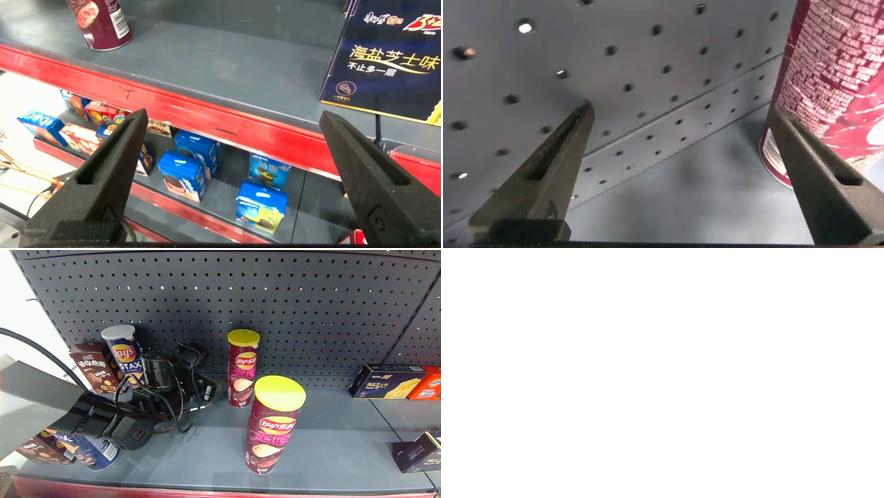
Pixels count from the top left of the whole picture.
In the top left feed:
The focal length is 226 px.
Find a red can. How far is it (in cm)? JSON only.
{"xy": [100, 24], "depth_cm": 29.6}
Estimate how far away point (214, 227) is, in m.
0.584
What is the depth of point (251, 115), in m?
0.236
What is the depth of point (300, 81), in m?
0.261
